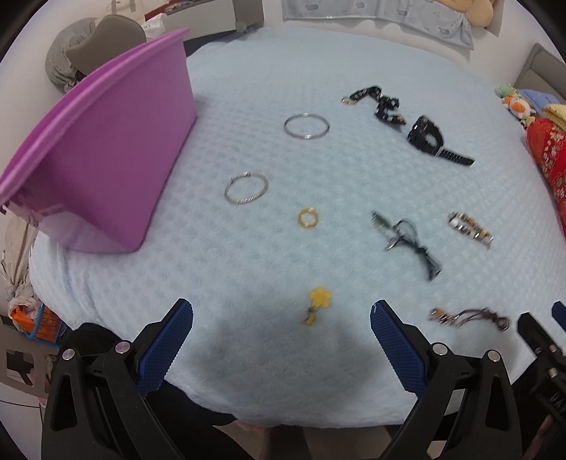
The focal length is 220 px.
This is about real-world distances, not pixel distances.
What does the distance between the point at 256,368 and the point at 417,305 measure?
6.62 inches

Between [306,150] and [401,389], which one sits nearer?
[401,389]

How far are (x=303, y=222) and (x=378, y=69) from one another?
23.06 inches

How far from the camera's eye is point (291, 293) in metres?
0.201

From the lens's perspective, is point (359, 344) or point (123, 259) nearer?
point (359, 344)

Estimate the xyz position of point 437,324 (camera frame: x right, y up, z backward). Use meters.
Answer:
(0.161, -0.096, -0.173)

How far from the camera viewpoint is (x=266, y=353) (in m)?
0.175

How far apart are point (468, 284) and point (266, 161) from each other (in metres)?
0.303

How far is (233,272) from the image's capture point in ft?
0.702

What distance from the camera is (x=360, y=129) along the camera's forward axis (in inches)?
12.62

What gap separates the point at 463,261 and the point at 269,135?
324 mm

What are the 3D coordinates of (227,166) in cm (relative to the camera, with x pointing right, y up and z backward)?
(-7.6, 8.7, -28.9)

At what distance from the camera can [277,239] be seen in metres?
0.229

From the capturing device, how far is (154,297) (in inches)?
7.96

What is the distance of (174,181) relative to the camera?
28.4 cm

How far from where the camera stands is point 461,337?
16.1 cm

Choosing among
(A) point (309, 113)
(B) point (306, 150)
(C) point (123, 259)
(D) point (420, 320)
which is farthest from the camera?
(A) point (309, 113)

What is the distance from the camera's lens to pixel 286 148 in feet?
0.985

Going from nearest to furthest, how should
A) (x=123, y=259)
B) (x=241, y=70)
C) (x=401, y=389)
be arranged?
(x=401, y=389) → (x=123, y=259) → (x=241, y=70)

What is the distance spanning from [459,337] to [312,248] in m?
0.197

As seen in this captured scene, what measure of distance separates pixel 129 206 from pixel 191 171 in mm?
111

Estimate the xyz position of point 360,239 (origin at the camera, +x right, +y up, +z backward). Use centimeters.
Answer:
(8.1, -1.0, -22.5)

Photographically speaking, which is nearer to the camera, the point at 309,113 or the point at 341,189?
the point at 341,189
